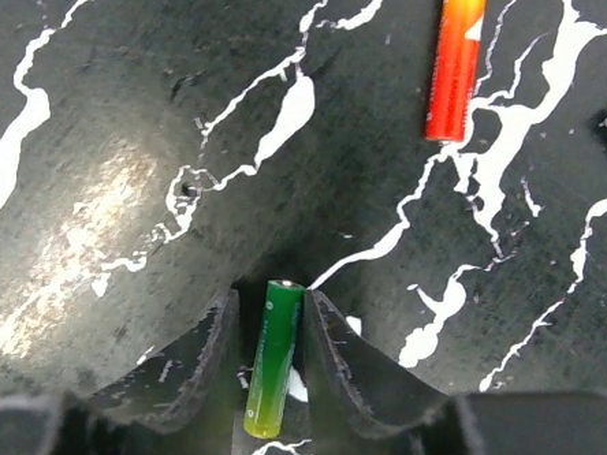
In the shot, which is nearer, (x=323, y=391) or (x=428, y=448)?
(x=428, y=448)

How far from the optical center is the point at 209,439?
0.080 meters

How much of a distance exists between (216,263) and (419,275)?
0.058 meters

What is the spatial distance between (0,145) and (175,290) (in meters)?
0.063

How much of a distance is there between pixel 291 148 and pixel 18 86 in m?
0.077

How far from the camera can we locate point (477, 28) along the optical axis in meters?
0.141

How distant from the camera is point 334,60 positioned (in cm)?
14.7

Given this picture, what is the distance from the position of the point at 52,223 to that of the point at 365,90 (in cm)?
9.5

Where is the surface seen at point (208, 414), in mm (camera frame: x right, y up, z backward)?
(-14, -28, -78)

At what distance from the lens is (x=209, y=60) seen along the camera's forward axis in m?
0.145

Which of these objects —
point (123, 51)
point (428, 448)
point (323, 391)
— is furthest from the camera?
point (123, 51)

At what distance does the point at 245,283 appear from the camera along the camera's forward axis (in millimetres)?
151

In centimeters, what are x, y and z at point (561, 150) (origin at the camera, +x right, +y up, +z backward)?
(7.2, 2.1, -15.3)

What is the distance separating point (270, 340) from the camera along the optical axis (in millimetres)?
145

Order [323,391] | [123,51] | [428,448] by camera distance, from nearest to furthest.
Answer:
[428,448] → [323,391] → [123,51]

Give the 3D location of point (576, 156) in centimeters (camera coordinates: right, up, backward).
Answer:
(7.7, 2.0, -15.4)

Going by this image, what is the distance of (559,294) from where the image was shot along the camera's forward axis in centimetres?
15.7

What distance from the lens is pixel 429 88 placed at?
15.0cm

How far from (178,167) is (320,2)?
0.059 metres

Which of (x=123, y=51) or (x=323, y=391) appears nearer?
(x=323, y=391)

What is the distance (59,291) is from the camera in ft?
0.486

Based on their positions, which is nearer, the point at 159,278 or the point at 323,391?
the point at 323,391

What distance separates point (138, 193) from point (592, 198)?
0.128 m
